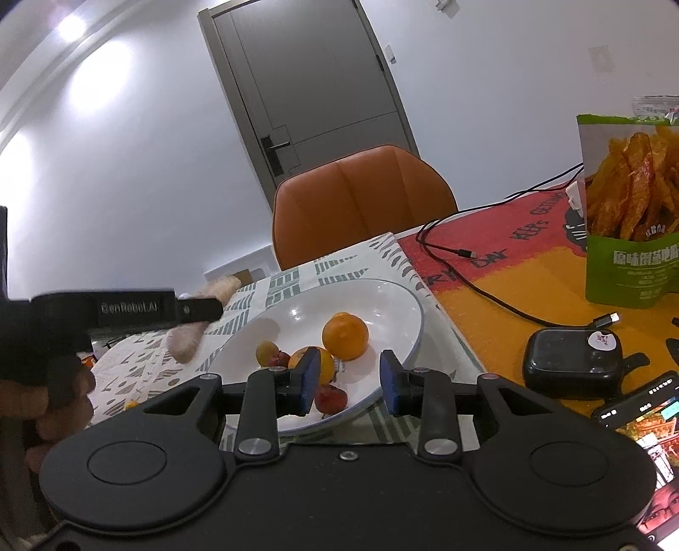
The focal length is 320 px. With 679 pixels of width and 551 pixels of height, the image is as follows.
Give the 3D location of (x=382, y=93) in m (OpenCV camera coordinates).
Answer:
(0.185, -1.036, 1.537)

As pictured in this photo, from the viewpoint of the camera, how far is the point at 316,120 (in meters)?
1.56

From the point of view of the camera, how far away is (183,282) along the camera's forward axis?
1.78 meters

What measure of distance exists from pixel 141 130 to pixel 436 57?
5.329ft

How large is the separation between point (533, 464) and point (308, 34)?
6.372 feet

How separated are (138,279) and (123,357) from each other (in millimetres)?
1565

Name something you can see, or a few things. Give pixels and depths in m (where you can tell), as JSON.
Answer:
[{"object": "green snack bag", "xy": [632, 212]}, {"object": "small red fruit", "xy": [331, 399], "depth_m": 0.211}, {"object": "pomelo segment", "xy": [187, 339]}, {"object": "phone", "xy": [645, 403]}]

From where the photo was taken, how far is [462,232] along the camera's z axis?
18.68 inches

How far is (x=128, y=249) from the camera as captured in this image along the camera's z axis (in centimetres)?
165.4

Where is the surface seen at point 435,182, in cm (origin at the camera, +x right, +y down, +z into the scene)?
(21.9, -25.0, 76.2)

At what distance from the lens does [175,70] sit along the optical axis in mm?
1324

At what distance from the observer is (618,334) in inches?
7.18

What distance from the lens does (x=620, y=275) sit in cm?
19.2

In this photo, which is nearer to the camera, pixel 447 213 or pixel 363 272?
pixel 363 272

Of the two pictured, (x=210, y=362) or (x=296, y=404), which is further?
(x=210, y=362)

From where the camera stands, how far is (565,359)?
0.17 m

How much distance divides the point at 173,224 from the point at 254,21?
4.237 ft

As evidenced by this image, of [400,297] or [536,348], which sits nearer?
[536,348]
